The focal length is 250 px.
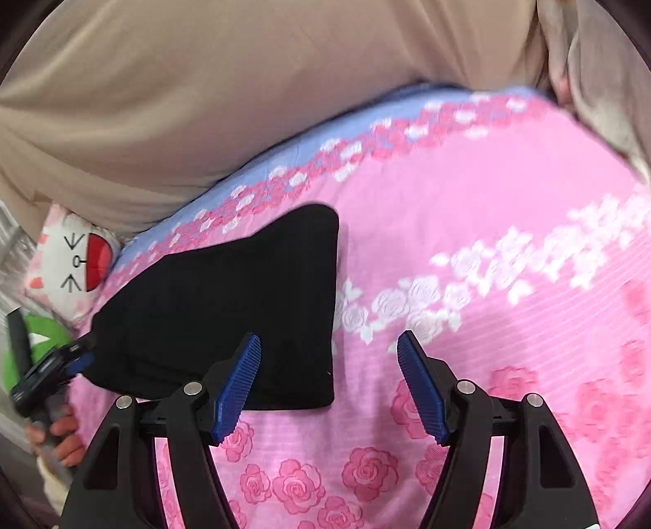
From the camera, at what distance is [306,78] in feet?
1.08

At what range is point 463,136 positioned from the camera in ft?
0.94

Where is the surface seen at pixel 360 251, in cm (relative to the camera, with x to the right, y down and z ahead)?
(3.2, -1.2, 23.5)

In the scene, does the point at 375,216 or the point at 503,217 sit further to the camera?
the point at 375,216

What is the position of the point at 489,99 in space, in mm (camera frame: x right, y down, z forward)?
(293, -302, 317)

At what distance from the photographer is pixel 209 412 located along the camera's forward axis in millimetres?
64

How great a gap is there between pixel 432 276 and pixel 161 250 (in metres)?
0.54

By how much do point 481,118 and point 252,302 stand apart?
0.42 meters

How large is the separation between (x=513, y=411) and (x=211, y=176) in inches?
23.79

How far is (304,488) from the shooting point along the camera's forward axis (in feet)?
0.41

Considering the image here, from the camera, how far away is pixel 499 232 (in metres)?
0.18

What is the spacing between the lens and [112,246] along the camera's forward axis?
25.39 inches

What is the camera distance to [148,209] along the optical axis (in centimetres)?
55.1

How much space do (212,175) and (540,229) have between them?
58.1cm

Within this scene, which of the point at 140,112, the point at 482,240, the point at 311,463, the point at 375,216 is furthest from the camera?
the point at 140,112

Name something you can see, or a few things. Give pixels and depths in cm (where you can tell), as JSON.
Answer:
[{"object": "pants", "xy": [229, 309], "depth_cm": 24.5}, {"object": "green cushion", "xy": [43, 338]}]

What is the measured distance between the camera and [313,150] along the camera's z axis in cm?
42.4
